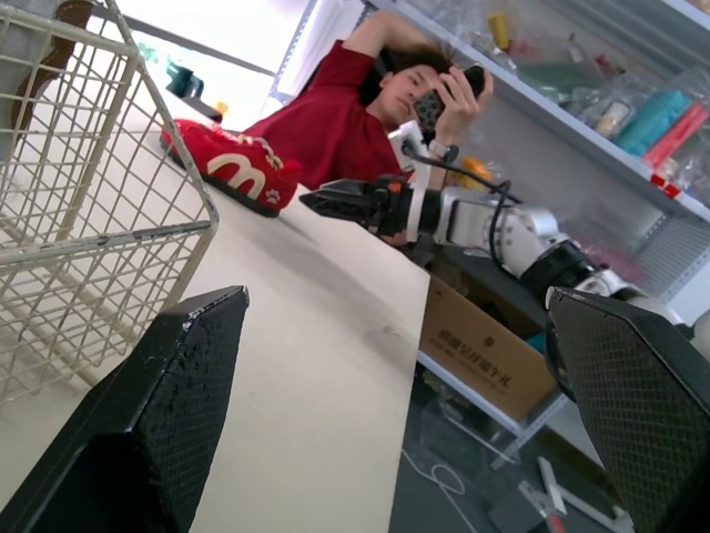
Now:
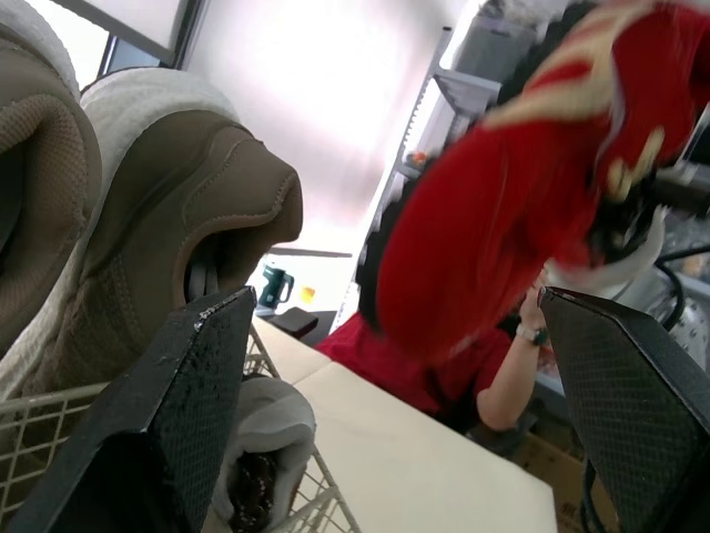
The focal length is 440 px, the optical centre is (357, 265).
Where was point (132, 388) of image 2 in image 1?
on the gripper
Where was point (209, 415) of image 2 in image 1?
on the gripper
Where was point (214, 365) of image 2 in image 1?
on the gripper
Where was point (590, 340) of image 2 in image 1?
on the gripper
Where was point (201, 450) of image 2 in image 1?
on the gripper
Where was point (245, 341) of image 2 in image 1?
on the gripper
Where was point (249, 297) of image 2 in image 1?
on the gripper
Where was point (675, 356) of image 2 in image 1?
on the gripper
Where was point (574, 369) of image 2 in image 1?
on the gripper
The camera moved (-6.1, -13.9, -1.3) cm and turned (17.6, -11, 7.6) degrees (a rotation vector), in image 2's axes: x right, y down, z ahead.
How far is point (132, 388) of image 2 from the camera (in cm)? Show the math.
In image 1: it moves with the camera, so can't triangulate
Depth by eye ≈ 6.1 cm
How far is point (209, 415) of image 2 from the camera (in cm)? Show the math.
In image 1: it moves with the camera, so can't triangulate
Depth by eye ≈ 7.3 cm
